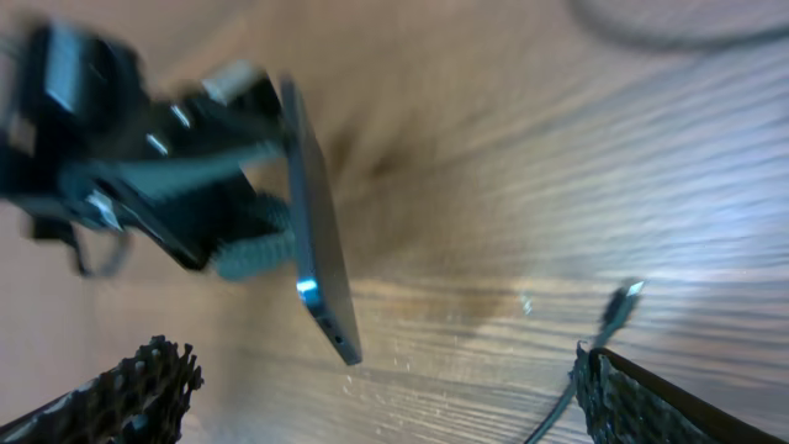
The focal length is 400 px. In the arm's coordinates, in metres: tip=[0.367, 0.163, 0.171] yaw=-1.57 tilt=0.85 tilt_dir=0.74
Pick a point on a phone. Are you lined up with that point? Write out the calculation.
Phone: at (322, 284)
Where the gripper would land if lowered straight down: (577, 318)
Error right in the image ≈ -0.054 m
Error up in the image ≈ 0.019 m
Image right, in the arm's axes = (cos(yaw), sin(yaw)) = (cos(-1.57), sin(-1.57)) = (0.001, -1.000)
Image up, in the arm's axes = (-sin(yaw), cos(yaw)) = (1.000, 0.001)
Move = error right · image right + error up · image up = -0.054 · (0.001, -1.000) + 0.019 · (1.000, 0.001) = (0.019, 0.054) m
Target = tip + move = (0.367, 0.163) + (0.019, 0.054) = (0.386, 0.217) m
Distance to move = √(0.019² + 0.054²) = 0.057 m
Lined up (within 0.02 m)? 0.057 ≥ 0.02, so no
